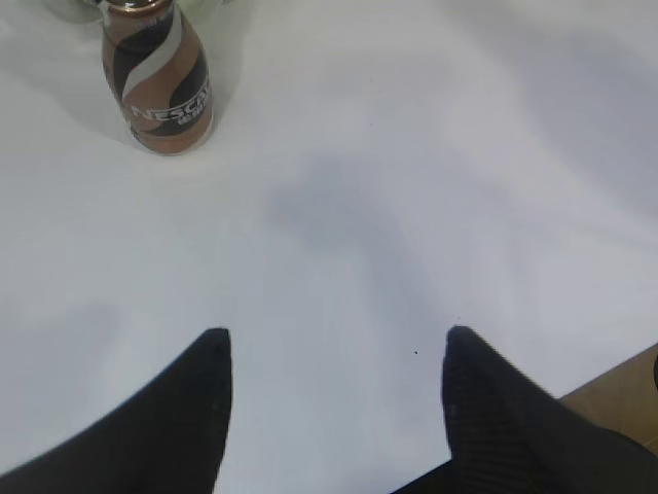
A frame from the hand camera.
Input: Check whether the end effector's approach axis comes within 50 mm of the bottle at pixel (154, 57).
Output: No
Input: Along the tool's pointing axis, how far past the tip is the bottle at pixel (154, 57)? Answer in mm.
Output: 171 mm
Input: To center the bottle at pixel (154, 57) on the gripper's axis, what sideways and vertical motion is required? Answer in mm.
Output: Left by 92 mm and up by 62 mm
